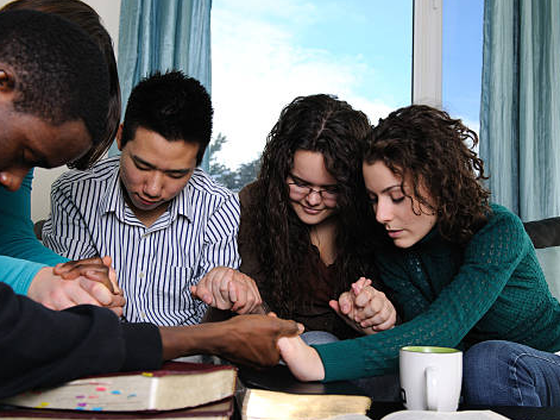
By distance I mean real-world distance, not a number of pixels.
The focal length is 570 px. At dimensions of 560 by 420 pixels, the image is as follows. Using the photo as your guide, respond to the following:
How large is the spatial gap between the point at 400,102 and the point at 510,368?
241cm

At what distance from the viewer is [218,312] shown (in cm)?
140

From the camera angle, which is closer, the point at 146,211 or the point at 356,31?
the point at 146,211

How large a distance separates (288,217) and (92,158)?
1.78 ft

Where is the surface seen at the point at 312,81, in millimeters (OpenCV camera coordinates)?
(180, -716, 3204)

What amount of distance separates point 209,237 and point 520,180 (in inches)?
83.4

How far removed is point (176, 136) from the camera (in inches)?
51.7

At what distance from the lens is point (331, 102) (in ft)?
5.19

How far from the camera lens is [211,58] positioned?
2791 mm

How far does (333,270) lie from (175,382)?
3.42 feet

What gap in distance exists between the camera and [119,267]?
1433 mm

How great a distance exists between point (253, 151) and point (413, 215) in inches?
73.0

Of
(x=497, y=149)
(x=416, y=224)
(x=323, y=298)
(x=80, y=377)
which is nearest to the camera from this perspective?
(x=80, y=377)

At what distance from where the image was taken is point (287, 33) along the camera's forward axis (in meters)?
3.18

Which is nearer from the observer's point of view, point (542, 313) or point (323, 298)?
point (542, 313)

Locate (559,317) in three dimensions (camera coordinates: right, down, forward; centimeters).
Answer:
(67, 26, 135)

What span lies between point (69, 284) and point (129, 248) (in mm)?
541

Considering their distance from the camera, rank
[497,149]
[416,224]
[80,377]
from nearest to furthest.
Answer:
[80,377], [416,224], [497,149]

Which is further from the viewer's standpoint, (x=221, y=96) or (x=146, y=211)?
(x=221, y=96)

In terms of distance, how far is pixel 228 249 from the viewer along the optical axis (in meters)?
1.51

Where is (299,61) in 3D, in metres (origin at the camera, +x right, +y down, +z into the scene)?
(0.11, -0.82, 3.19)

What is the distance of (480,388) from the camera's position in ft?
3.62

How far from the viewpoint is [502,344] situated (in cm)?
114
